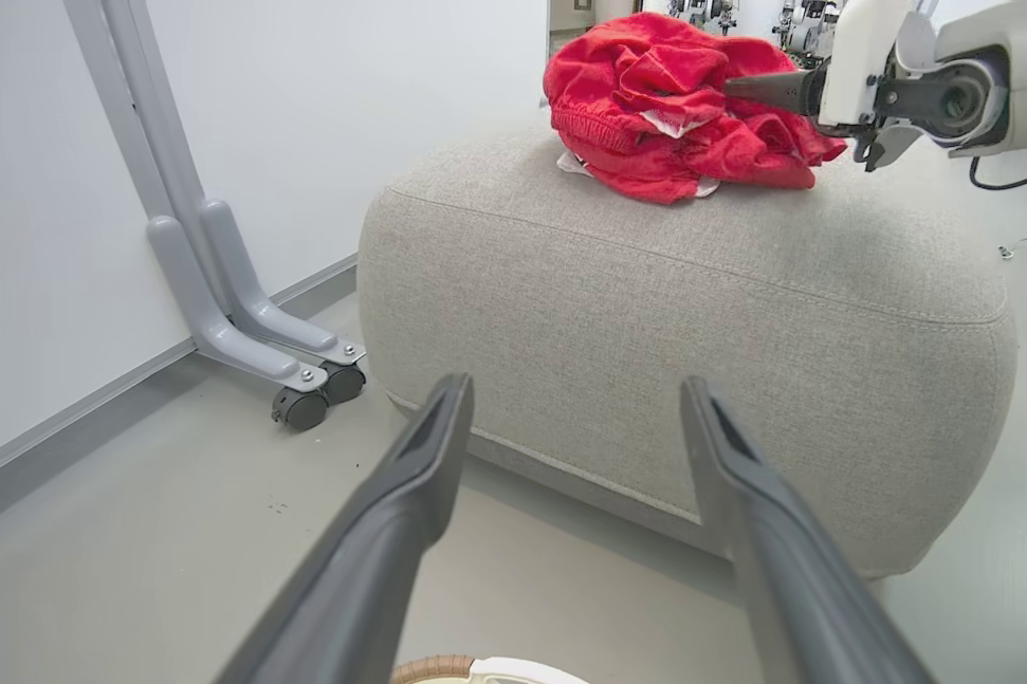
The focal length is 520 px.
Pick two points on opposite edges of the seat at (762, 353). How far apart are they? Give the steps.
Real size ≈ 52.1 cm
Edge pixels: (358, 274), (1010, 402)
Size in the image = √((1010 − 358)² + (402 − 274)²) = 664 px
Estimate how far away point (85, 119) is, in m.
0.498
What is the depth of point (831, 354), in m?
0.334
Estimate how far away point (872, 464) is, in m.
0.347
